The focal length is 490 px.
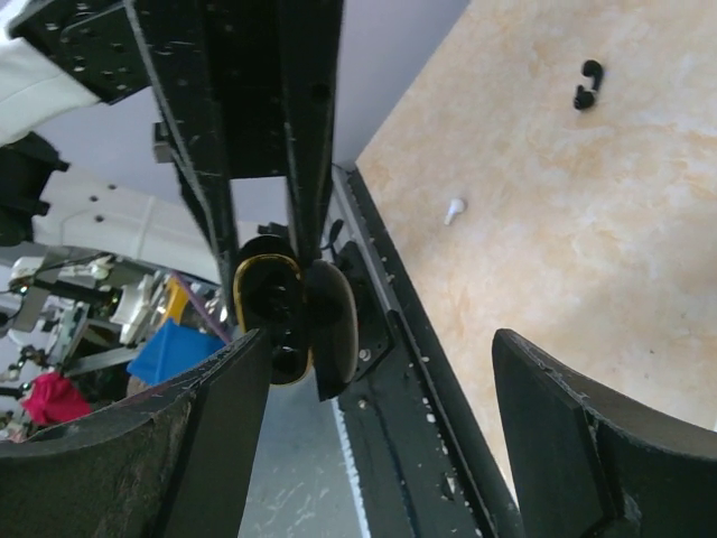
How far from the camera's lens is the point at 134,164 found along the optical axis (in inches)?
29.92

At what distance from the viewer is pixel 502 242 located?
0.451 metres

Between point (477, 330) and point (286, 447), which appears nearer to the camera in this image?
point (477, 330)

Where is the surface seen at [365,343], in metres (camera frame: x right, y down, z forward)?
(0.009, 0.085, 0.554)

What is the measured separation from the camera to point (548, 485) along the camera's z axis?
0.315ft

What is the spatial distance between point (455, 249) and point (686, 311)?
237 millimetres

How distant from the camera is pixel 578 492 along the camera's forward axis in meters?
0.080

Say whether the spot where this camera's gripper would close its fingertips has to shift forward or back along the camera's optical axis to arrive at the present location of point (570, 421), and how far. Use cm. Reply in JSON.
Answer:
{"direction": "back", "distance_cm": 6.5}

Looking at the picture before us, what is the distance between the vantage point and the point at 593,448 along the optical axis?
0.075 meters

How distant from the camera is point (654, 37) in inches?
15.24

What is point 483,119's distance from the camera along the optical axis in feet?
1.767

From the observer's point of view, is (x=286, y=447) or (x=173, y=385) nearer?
(x=173, y=385)

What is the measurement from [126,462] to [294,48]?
0.460 ft

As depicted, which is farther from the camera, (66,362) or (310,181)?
(66,362)

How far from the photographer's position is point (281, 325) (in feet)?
0.532

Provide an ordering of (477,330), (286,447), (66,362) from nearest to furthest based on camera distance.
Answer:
(477,330)
(286,447)
(66,362)

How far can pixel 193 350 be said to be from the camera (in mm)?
865

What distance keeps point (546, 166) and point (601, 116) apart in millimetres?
62

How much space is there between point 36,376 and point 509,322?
10.007ft

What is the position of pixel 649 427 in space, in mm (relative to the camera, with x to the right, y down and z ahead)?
(46, 25, 72)

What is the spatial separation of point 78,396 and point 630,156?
9.691 ft

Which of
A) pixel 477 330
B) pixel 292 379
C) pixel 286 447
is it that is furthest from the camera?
pixel 286 447

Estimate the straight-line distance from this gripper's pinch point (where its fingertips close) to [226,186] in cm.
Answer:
7.9

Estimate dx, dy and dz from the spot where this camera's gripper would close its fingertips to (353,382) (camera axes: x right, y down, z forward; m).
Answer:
(-0.012, 0.107, 0.401)

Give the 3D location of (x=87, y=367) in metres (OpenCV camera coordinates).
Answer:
(-1.478, 0.539, 2.752)

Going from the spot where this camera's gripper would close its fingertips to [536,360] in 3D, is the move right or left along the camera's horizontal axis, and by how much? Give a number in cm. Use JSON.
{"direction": "right", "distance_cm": 3.4}

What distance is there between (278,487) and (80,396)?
8.225 feet
